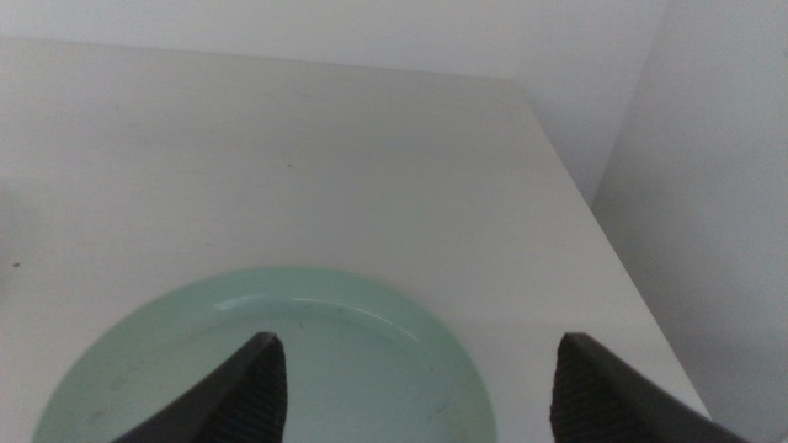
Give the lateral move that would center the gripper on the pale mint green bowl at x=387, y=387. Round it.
1 cm left, more or less.
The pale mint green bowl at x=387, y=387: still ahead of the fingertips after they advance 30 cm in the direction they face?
no
